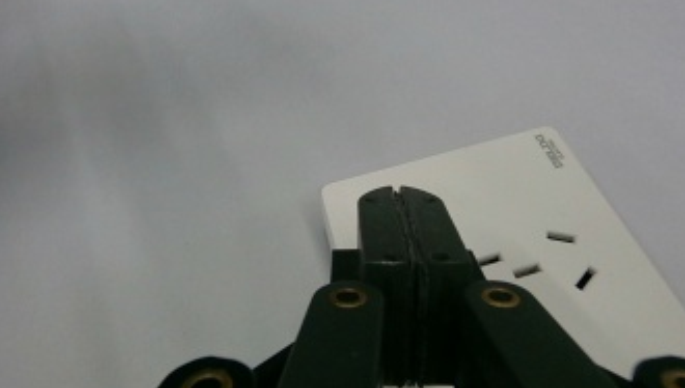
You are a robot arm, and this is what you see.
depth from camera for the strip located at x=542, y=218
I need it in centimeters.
13.5 cm, roughly.
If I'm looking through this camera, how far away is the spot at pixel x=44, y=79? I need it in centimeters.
It's roughly 24.0 cm from the lens.
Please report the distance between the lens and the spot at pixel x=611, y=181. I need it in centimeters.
About 16.7 cm from the camera.
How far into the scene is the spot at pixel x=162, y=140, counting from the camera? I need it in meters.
About 0.206 m from the camera.
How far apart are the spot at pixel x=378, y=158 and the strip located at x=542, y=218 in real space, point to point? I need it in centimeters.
It comes to 7.2 cm.
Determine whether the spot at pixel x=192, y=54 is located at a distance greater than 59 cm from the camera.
no
